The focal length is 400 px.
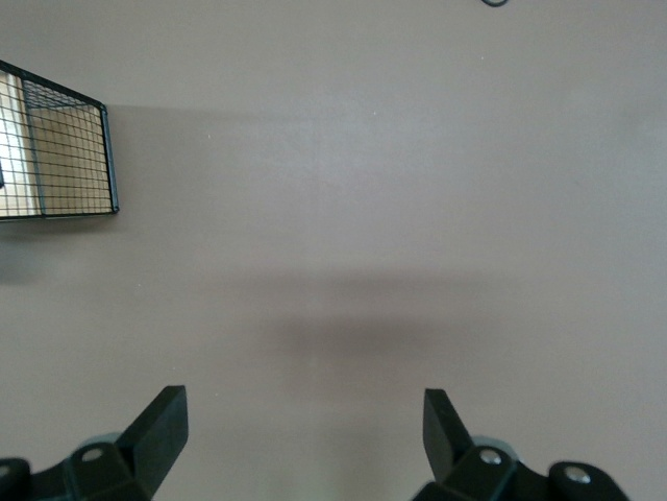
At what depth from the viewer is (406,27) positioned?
0.549 meters

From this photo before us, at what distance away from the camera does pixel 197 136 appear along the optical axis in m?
0.576

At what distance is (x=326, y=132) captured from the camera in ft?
1.871

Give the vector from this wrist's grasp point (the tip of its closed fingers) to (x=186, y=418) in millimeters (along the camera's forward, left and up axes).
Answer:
(-7, 48, -5)

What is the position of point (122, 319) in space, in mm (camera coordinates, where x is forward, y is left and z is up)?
(615, 328, -104)

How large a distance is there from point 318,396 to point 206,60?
0.518 meters

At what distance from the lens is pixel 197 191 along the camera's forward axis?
0.586 metres

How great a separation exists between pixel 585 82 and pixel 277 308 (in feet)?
1.767

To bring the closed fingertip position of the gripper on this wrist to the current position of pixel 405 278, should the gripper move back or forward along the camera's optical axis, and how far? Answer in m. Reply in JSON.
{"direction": "forward", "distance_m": 0.430}

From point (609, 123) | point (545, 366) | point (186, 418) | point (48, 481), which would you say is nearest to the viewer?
point (48, 481)

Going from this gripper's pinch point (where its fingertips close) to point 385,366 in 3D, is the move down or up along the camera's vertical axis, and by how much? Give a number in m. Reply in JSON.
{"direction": "down", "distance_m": 0.114}

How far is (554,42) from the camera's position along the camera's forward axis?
21.50 inches

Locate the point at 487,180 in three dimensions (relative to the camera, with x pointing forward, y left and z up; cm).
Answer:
(57.3, -21.5, 10.3)

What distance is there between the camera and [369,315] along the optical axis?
23.72 inches

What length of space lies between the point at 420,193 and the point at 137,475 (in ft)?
1.700

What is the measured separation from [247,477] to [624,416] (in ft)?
1.955

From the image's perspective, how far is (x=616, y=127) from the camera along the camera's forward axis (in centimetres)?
55.8

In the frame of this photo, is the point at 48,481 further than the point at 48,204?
No

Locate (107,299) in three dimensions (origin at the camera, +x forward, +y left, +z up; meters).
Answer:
(0.611, 0.348, -0.072)

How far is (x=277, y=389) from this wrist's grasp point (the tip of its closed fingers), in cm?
48.9

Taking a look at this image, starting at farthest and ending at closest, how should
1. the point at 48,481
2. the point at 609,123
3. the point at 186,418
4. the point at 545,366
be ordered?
the point at 545,366, the point at 609,123, the point at 186,418, the point at 48,481

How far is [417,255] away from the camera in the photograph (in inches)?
23.20

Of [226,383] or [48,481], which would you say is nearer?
[48,481]

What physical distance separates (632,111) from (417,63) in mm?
306

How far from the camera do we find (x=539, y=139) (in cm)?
56.4

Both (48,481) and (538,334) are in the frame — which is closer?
(48,481)

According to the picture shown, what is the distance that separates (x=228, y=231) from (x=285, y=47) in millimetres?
270
